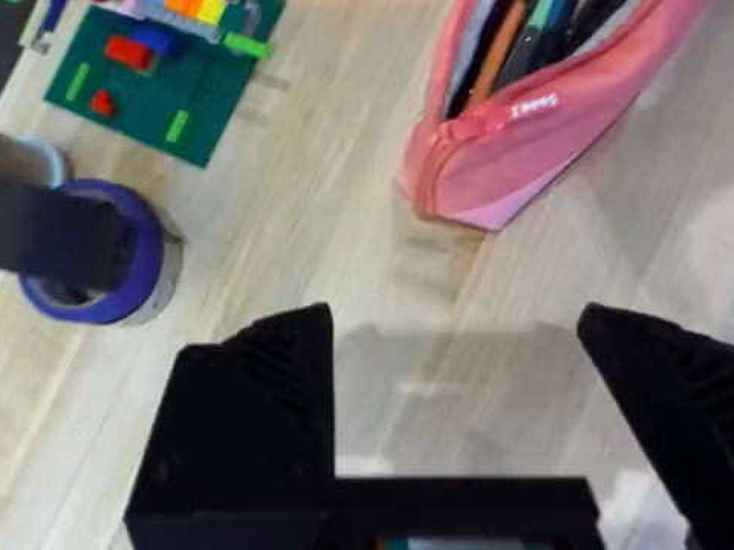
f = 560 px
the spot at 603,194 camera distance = 34.7 cm
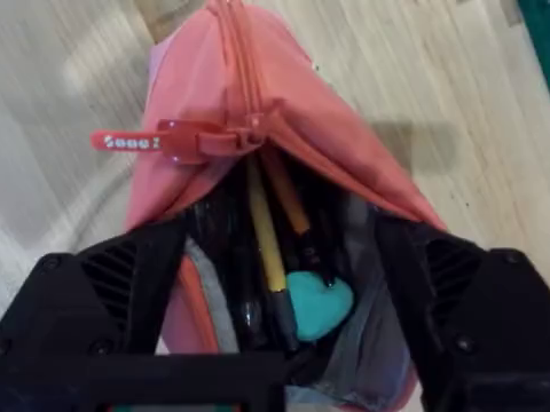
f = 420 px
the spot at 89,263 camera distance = 14.0 cm
